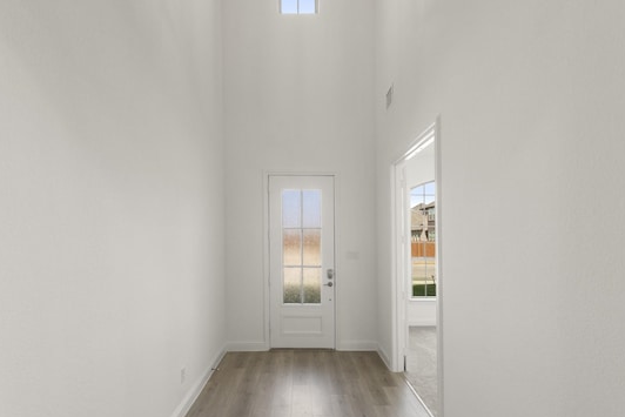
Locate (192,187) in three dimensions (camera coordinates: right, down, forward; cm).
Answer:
(-106, -18, 370)

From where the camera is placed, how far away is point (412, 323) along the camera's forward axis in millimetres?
6613

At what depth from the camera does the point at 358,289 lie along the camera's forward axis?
5125mm

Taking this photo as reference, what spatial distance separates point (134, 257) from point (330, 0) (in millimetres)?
4273

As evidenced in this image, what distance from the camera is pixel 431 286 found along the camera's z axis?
22.4 feet

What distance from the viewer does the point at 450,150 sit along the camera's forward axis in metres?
2.60

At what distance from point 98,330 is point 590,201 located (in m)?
2.04

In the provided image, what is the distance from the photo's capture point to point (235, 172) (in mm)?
5147

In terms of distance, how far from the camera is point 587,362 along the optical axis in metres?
1.30

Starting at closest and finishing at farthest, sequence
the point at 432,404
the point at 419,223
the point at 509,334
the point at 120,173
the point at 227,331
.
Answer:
the point at 509,334
the point at 120,173
the point at 432,404
the point at 227,331
the point at 419,223

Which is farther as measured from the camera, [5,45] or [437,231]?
[437,231]

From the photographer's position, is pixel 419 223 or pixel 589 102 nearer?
pixel 589 102

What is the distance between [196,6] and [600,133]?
3.74m

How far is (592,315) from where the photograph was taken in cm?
128

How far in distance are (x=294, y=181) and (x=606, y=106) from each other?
4.10 m

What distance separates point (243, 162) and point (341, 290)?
197 centimetres

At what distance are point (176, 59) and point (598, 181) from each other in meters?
3.03

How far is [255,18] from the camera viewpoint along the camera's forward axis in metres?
5.24

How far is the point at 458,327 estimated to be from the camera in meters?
2.45

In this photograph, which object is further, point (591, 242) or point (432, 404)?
point (432, 404)

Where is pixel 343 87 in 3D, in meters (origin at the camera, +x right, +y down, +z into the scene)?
(0.39, -1.50, 5.25)

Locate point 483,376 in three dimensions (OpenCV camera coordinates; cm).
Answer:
(86, 85, 209)

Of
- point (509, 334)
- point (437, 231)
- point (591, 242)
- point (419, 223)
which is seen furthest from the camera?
point (419, 223)
